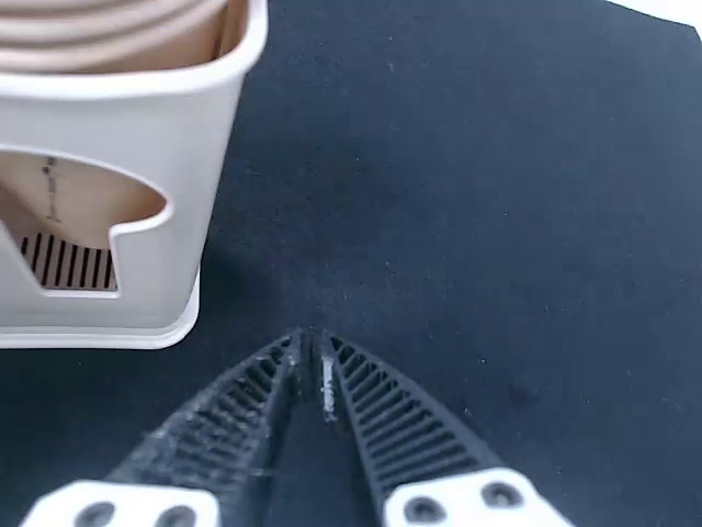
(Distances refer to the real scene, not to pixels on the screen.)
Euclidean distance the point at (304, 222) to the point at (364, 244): 4 centimetres.
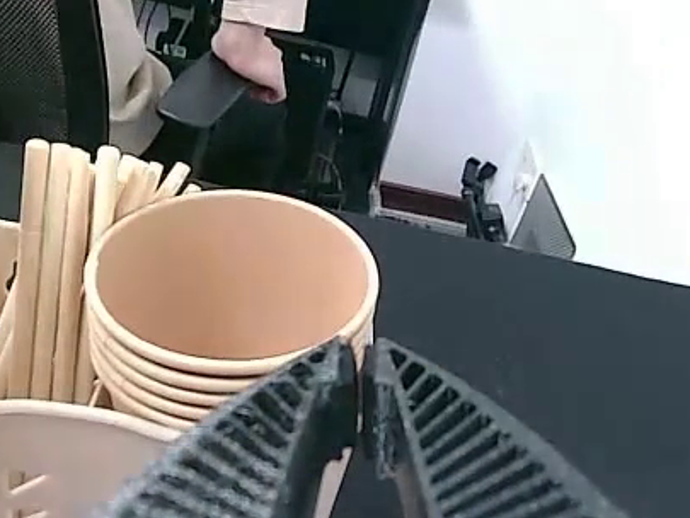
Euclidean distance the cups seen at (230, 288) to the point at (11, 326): 6 centimetres.
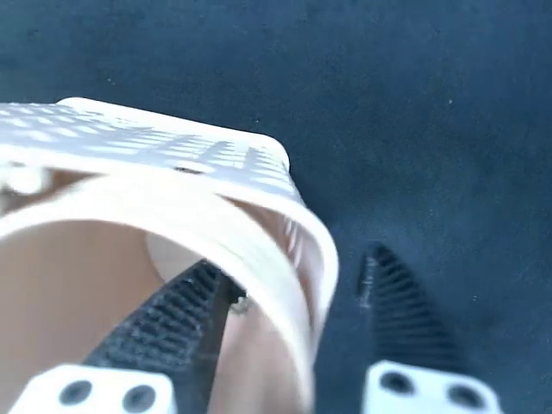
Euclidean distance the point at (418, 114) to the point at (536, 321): 18 centimetres.
